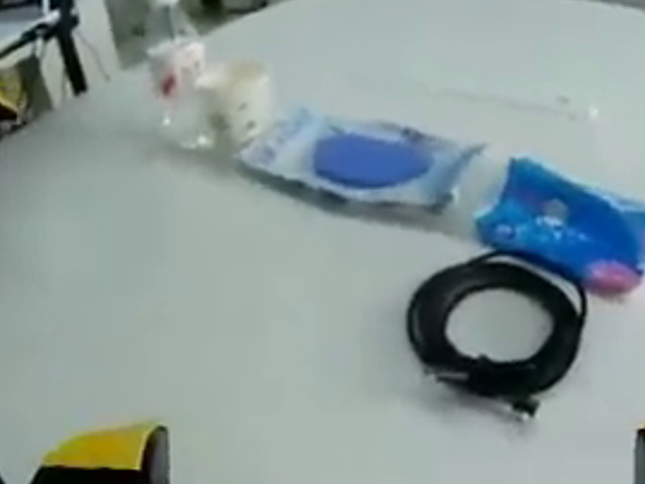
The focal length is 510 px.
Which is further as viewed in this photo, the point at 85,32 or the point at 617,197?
the point at 85,32

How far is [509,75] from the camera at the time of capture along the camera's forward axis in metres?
0.585

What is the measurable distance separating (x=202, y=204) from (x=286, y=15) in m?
0.665

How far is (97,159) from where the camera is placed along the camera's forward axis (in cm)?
55.6

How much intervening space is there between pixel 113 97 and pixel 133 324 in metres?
0.512

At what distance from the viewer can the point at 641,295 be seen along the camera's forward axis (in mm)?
286

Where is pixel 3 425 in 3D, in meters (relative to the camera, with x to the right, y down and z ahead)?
(-0.219, 0.126, 0.278)

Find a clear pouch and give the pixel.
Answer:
(358, 161)

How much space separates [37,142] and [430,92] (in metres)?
0.550

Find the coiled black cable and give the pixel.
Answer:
[497, 327]

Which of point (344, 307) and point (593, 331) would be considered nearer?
point (593, 331)

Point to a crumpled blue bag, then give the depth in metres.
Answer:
(574,226), 0.334 metres

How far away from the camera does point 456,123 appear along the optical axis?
501mm

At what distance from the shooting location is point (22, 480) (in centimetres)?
24.5

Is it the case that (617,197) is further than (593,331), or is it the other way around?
(617,197)

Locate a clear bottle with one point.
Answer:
(173, 70)

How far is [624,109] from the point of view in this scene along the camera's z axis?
484mm

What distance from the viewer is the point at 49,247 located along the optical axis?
42.9 centimetres

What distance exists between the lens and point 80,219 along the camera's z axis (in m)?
0.461

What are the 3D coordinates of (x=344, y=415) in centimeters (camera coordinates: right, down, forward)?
(1.0, 9.4, 26.4)

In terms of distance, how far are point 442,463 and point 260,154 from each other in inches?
12.98

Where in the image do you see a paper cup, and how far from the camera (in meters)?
[233,104], 0.456 meters
